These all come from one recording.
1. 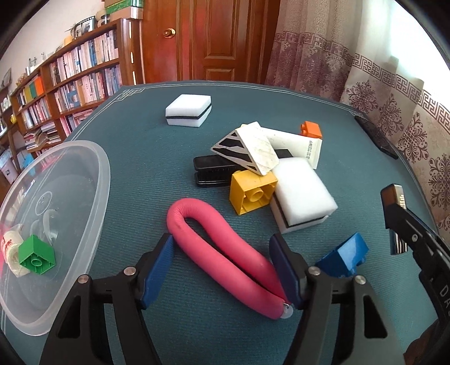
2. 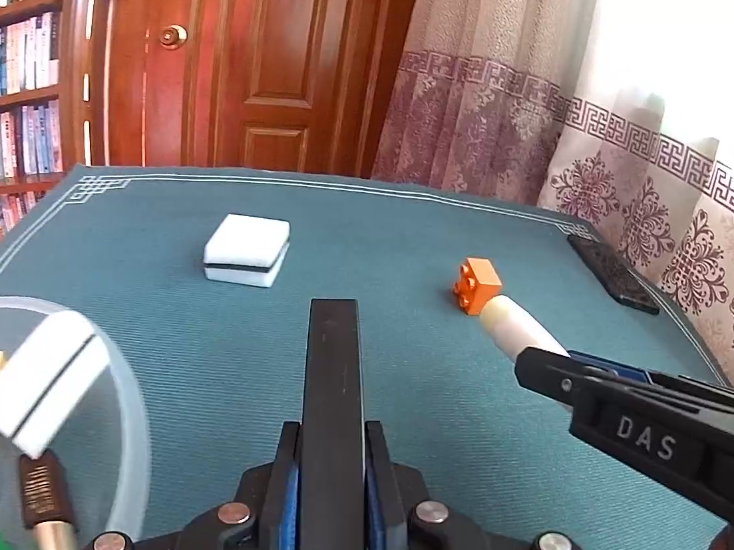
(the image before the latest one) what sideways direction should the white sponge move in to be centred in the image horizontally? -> left
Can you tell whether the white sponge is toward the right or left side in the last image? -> left
